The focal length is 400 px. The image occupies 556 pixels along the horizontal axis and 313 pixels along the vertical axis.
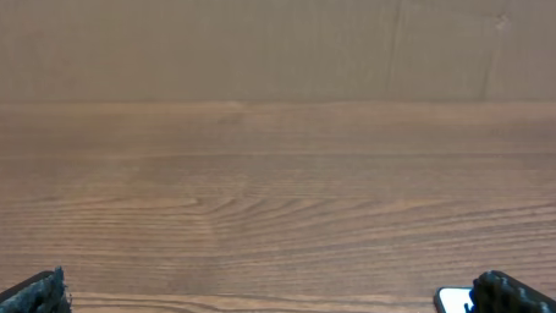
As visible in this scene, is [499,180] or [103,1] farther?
[103,1]

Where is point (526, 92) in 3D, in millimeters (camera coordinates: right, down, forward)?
(377, -98, 617)

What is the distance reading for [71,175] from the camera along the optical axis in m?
0.433

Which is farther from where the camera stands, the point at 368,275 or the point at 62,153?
the point at 62,153

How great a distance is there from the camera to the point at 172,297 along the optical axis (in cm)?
29.1

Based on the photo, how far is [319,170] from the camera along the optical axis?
0.446 m

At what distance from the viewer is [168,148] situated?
486 mm

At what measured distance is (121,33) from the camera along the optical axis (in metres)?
0.568

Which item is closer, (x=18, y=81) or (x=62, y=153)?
(x=62, y=153)

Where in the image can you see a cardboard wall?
(257, 17)

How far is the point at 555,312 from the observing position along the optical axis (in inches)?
2.81

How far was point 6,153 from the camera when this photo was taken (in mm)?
476

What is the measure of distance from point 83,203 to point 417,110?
0.458 m

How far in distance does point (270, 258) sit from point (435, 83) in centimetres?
42.2

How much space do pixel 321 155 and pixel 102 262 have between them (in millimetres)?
264

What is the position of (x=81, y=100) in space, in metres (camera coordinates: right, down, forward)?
(-0.315, -0.089, 0.617)

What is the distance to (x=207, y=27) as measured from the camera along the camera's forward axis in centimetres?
56.6

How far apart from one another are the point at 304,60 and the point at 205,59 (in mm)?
147
